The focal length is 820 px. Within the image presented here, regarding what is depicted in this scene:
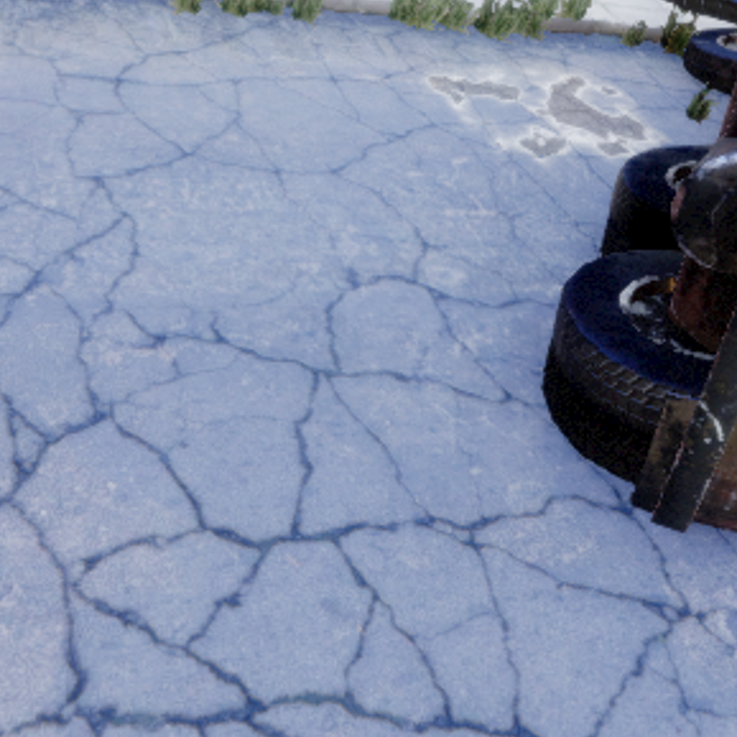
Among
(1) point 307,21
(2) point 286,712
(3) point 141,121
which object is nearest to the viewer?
(2) point 286,712

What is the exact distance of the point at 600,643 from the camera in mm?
3323

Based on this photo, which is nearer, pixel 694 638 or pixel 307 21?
pixel 694 638

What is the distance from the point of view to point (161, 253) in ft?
14.9

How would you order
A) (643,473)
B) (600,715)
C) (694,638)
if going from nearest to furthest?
1. (600,715)
2. (694,638)
3. (643,473)

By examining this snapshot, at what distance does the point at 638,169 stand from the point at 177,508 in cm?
369

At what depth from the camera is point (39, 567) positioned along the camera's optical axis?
3.01m

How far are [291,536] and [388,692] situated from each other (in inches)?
28.6

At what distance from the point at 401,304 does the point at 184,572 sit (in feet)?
6.92

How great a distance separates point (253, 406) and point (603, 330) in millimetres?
1679

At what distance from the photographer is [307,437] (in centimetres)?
378

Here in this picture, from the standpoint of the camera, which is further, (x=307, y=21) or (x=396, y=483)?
(x=307, y=21)

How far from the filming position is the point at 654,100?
25.6 ft

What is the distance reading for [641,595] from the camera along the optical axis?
3542 mm

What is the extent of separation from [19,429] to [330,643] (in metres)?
1.61

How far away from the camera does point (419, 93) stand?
6845mm

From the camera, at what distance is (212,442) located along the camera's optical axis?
3631 millimetres

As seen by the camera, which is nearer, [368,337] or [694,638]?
[694,638]

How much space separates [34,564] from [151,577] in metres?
0.44

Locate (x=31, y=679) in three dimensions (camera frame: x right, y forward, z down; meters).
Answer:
(-1.14, 2.72, 1.05)

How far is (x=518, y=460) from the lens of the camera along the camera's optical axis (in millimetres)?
3966

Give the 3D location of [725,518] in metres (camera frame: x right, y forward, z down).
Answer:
(1.61, 3.81, 0.68)

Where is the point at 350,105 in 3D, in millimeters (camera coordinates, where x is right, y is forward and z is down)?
(-158, 6402, -2082)
